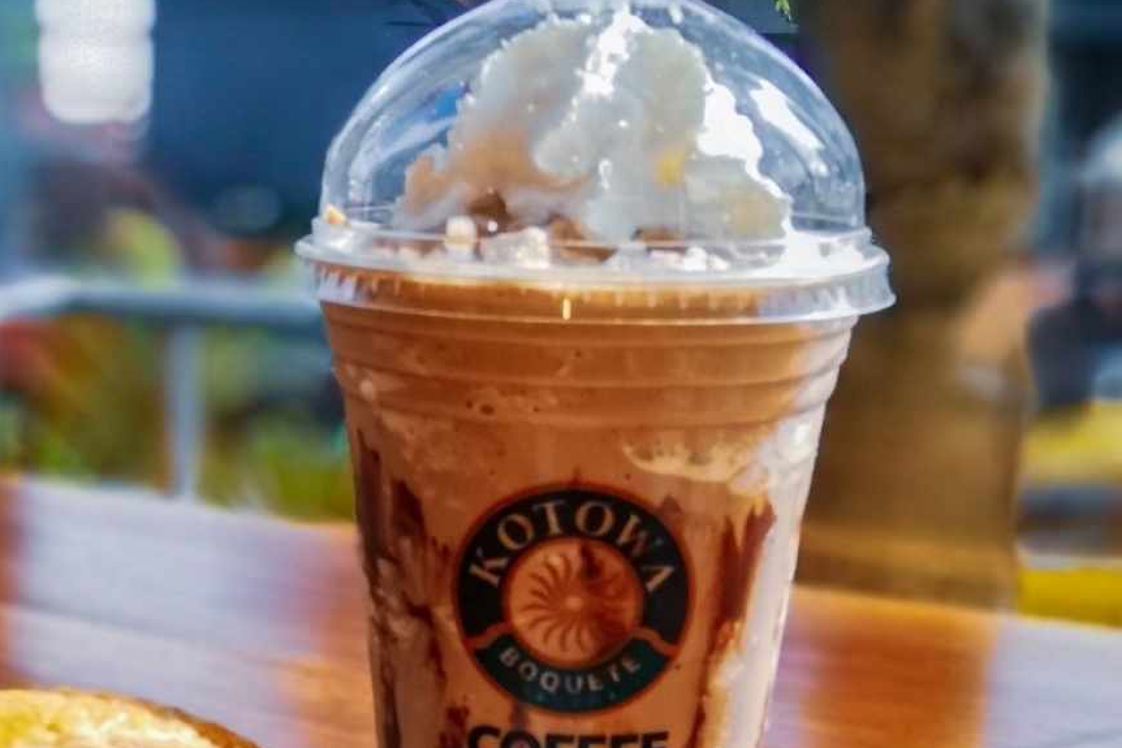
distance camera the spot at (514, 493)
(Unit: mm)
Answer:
About 470 millimetres
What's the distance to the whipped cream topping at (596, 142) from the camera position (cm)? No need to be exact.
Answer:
About 48 centimetres
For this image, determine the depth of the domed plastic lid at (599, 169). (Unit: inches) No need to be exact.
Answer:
About 19 inches
